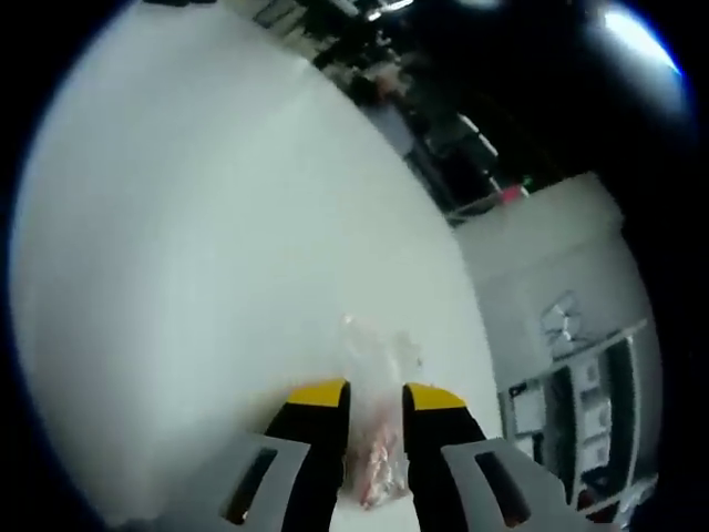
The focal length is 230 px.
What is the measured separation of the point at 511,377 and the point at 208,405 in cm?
112.6

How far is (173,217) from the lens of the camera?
0.075 meters

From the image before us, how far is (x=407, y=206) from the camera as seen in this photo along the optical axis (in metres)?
0.393

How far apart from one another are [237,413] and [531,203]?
2876 millimetres

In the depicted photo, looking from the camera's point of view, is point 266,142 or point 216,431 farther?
point 266,142

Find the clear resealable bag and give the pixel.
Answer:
[380, 366]

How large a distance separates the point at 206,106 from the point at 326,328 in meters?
0.175

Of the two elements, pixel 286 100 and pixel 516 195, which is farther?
pixel 516 195

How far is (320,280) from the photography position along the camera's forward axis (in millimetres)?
146

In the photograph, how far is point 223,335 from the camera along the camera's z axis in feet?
0.269

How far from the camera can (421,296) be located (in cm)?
28.8

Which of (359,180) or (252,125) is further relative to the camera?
(359,180)

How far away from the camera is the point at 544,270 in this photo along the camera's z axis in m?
2.018

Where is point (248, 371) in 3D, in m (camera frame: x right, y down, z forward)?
(-0.052, 0.041, 0.085)

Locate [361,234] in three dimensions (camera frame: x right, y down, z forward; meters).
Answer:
(-0.009, -0.039, 0.215)

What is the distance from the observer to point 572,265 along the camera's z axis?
1.834m

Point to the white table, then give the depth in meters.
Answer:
(189, 255), 0.079 meters

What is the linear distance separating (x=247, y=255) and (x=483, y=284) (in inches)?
97.72

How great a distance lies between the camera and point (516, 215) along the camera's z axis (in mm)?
2181
